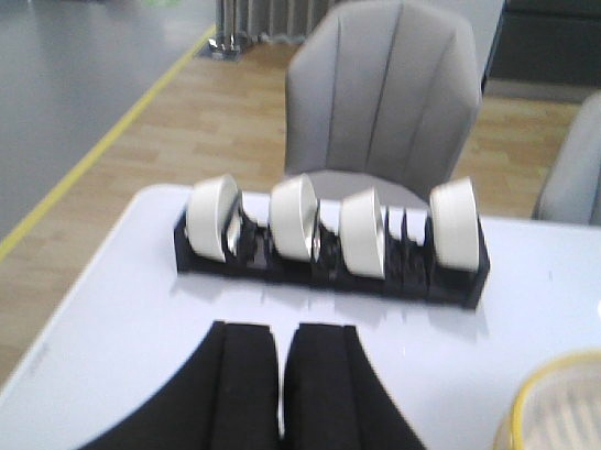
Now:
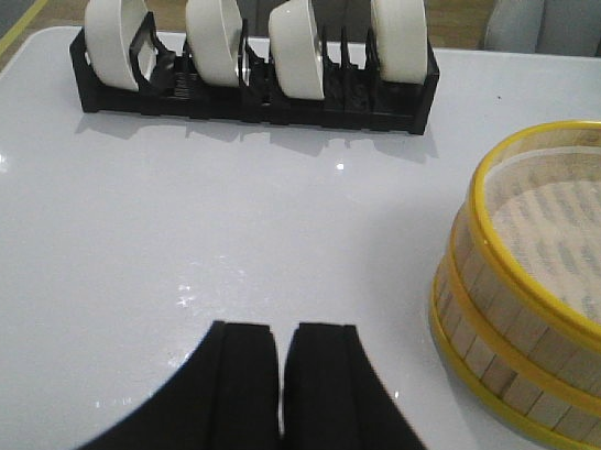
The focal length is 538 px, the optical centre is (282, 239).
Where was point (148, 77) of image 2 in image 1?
[233, 249]
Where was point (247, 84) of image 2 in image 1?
[316, 259]
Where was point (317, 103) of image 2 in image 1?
[378, 281]
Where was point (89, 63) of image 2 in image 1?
[187, 237]
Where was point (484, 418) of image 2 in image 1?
out of view
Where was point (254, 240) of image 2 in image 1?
hidden
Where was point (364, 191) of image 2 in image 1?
[418, 370]
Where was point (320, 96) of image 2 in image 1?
[381, 275]
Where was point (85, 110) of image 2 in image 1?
[179, 270]
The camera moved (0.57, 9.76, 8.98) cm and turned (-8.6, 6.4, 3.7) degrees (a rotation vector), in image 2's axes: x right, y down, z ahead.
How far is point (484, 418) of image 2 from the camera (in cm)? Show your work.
Same point in image 1: out of view, so can't triangulate
Depth ≈ 39.1 cm
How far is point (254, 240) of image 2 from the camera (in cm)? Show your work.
Same point in image 1: hidden, so can't triangulate
Depth ≈ 50.9 cm
